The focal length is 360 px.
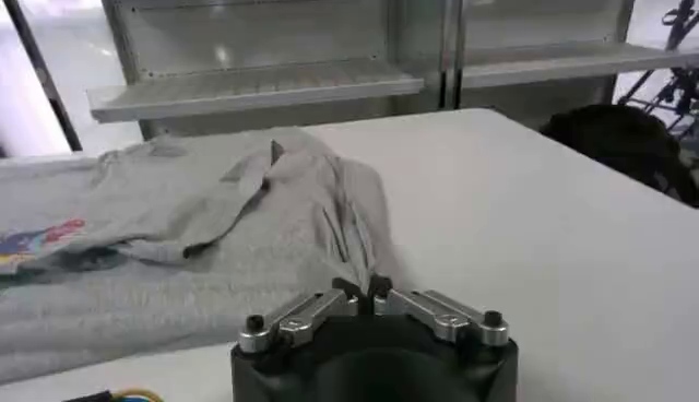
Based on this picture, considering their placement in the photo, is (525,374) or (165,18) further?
(165,18)

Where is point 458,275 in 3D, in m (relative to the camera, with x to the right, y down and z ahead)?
(0.067, 0.044, 0.232)

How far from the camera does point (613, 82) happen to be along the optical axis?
5.105ft

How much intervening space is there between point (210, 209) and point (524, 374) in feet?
0.839

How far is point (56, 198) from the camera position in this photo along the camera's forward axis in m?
0.361

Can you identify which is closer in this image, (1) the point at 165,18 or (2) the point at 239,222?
(2) the point at 239,222

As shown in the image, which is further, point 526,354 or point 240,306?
point 240,306

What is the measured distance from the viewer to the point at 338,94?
1026 millimetres

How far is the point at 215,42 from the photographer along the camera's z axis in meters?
1.234

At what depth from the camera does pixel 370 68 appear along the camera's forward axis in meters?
1.209

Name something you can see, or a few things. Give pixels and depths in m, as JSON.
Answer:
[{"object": "shirt", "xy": [196, 240], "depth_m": 0.265}]

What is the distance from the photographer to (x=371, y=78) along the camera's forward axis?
1.090 metres

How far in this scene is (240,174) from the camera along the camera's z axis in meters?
0.355

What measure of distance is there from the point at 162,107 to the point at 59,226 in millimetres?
745

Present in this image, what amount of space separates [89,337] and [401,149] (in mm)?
337

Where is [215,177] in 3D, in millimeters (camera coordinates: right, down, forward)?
(-145, -32, 378)

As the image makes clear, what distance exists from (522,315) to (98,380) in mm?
224

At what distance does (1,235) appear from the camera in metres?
0.299
